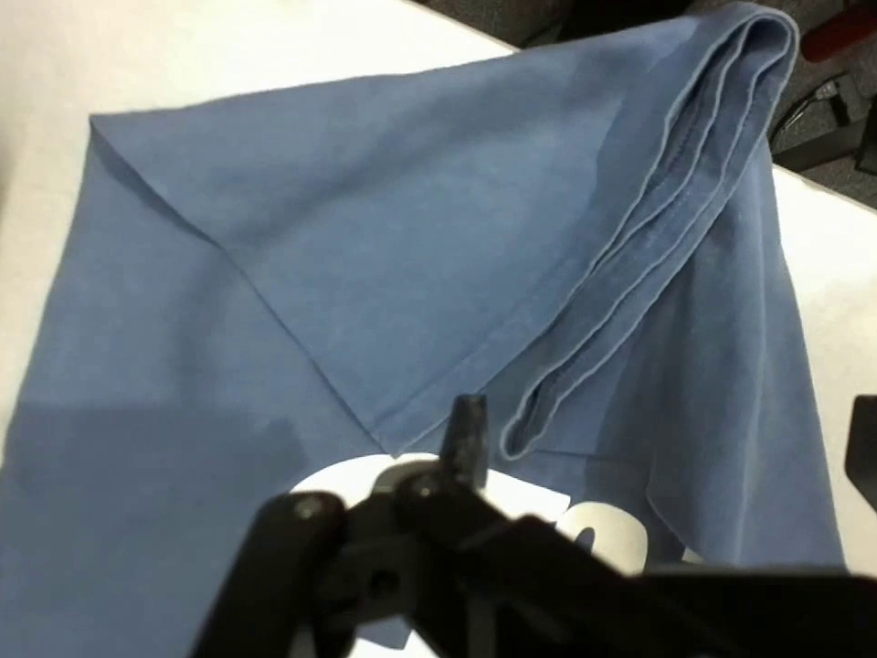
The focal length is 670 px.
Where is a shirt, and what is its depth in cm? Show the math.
Location: (342, 228)
Edges: (19, 391), (791, 283)
Span in the image = √((791 - 19)² + (391 - 283)²) = 780 px
True span ≈ 34.8 cm
Distance from the camera = focal length · true span / span in the image = 670 · 34.8 / 780 = 29.9 cm
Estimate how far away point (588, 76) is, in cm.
29.0
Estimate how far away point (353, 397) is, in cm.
29.9
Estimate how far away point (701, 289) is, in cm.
28.9
